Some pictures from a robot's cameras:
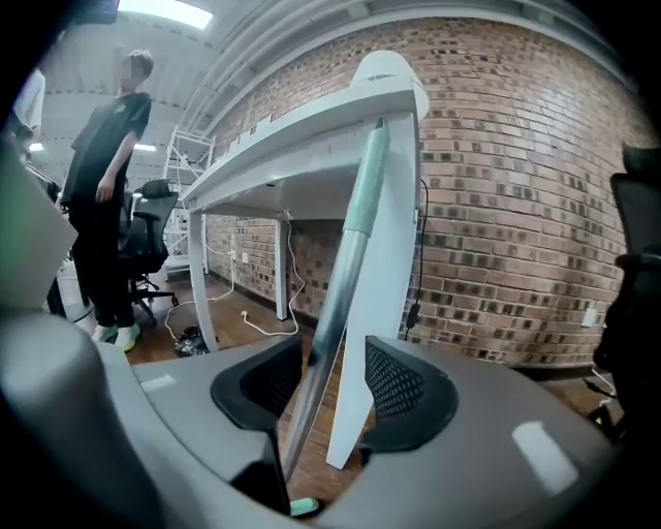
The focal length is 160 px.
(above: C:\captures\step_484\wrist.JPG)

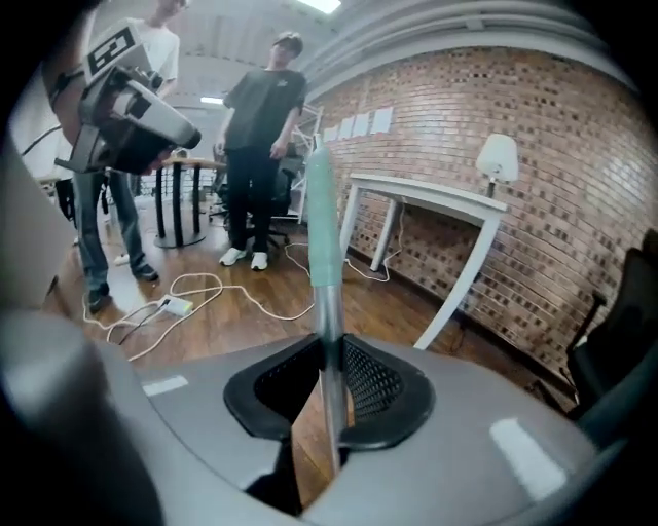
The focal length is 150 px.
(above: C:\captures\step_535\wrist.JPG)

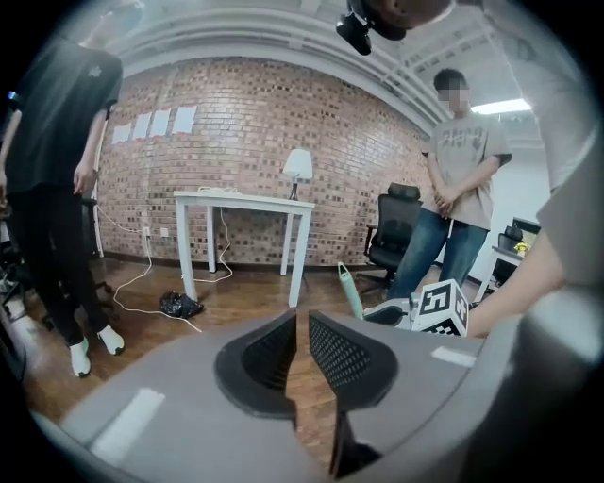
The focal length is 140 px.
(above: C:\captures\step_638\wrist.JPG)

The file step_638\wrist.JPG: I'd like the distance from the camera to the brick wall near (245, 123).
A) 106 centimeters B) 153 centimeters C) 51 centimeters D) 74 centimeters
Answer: A)
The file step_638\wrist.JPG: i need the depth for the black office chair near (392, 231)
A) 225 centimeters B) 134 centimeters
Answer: B)
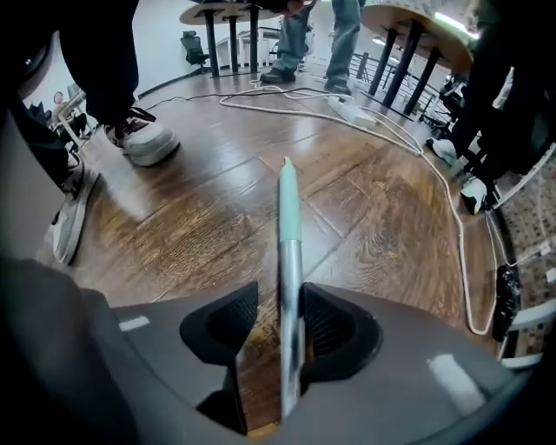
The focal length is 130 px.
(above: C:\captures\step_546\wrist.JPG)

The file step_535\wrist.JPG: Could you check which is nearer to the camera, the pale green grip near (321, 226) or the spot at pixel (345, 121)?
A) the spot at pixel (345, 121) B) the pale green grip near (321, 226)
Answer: B)
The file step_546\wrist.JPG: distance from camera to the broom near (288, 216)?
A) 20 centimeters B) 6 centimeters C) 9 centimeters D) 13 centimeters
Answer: D)
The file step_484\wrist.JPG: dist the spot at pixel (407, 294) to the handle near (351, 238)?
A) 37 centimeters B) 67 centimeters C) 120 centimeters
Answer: B)
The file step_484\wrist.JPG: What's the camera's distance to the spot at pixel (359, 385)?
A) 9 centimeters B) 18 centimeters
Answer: B)
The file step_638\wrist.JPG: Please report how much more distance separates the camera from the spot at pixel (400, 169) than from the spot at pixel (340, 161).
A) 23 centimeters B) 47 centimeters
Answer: A)
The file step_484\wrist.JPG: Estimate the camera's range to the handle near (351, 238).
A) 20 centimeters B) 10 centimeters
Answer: B)
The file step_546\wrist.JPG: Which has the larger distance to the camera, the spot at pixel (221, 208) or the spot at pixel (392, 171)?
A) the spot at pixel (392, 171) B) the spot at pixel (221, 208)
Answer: A)
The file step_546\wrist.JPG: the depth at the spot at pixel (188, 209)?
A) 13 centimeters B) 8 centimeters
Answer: A)
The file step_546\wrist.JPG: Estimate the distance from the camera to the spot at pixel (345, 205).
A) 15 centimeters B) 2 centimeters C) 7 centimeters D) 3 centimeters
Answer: A)
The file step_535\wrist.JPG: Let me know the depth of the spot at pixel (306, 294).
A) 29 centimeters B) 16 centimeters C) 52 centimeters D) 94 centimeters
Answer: D)
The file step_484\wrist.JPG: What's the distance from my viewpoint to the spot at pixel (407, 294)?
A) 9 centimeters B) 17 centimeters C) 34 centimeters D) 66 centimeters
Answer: D)
